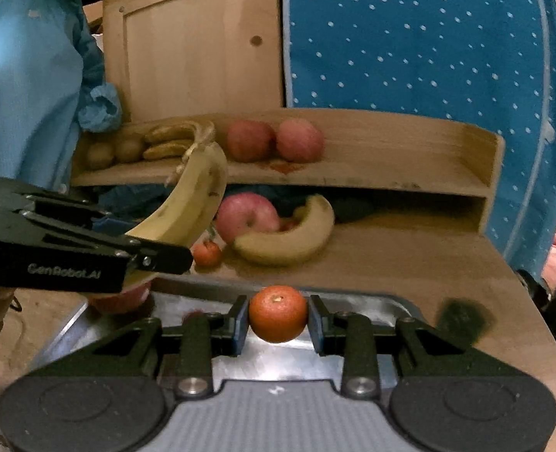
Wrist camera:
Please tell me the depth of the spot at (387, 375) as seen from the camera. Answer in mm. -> 165 mm
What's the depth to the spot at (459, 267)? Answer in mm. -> 271 mm
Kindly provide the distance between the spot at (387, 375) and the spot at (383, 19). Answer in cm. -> 44.1 cm
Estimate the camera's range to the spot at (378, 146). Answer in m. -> 0.406 m
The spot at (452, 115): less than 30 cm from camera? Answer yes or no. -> no
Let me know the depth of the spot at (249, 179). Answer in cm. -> 35.9 cm
